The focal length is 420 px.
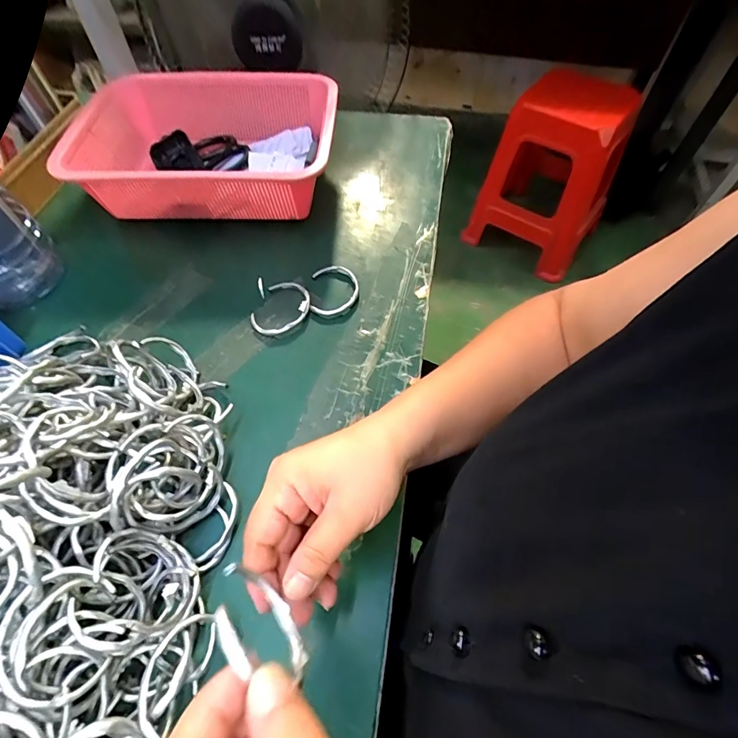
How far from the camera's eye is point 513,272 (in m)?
1.403

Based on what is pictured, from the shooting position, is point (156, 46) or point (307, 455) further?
point (156, 46)

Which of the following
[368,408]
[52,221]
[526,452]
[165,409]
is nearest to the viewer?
[526,452]

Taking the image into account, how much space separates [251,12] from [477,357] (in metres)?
0.561

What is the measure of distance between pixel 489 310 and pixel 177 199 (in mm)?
1085

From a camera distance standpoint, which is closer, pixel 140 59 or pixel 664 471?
pixel 664 471

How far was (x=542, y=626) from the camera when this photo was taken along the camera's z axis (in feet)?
0.513

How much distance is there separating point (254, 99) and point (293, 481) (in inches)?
21.17

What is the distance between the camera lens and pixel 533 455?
20.4cm

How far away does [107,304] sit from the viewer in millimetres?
446

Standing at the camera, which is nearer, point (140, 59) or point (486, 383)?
point (486, 383)

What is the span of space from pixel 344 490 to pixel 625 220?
1783 mm

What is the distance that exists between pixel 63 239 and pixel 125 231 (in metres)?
0.075

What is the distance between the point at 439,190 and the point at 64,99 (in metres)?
0.509

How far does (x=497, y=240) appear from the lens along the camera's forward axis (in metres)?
1.415

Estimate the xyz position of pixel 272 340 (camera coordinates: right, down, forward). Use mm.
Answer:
(-96, -28, 417)

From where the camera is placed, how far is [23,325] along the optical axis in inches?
17.00

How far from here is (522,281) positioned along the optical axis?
138.3 centimetres

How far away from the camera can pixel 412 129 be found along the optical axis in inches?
23.64

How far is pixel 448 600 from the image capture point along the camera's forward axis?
0.674 feet

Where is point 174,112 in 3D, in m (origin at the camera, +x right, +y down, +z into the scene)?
(-0.263, -0.347, 0.570)

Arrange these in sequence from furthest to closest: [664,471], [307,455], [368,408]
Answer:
1. [368,408]
2. [307,455]
3. [664,471]

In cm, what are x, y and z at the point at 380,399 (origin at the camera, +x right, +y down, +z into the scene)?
(1.0, 2.7, 38.1)
